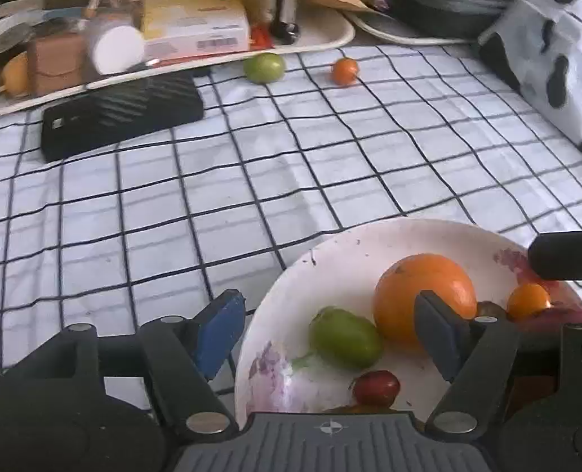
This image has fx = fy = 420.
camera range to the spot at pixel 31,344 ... 0.207 m
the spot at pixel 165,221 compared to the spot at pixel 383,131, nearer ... the spot at pixel 165,221
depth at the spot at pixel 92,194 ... 0.281 m
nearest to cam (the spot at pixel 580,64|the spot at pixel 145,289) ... the spot at pixel 145,289
